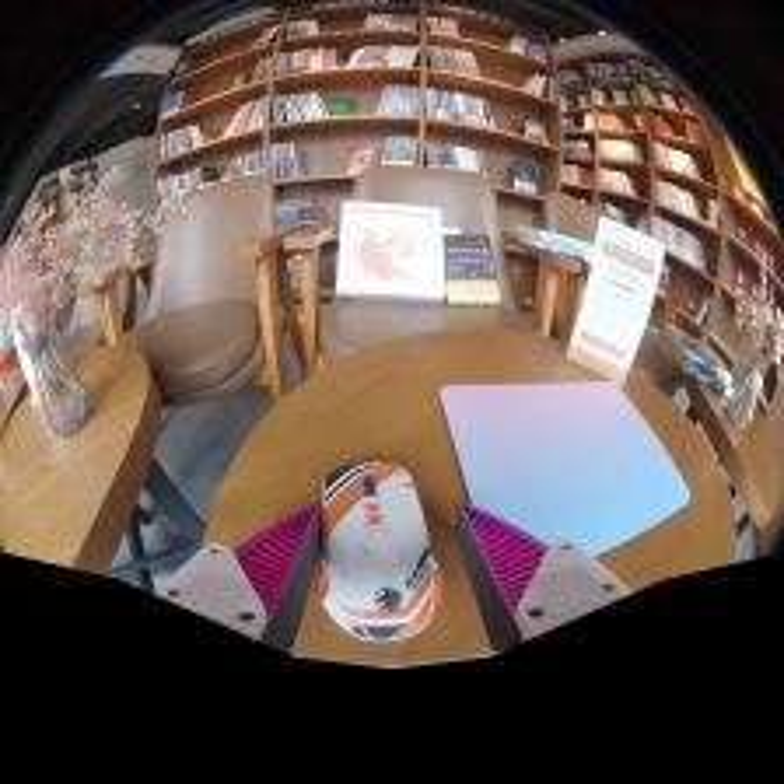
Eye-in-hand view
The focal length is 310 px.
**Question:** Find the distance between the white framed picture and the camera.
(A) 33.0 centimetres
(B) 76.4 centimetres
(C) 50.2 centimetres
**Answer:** (B) 76.4 centimetres

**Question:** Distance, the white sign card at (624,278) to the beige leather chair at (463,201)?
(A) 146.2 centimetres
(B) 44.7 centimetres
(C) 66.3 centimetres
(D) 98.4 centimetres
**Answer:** (C) 66.3 centimetres

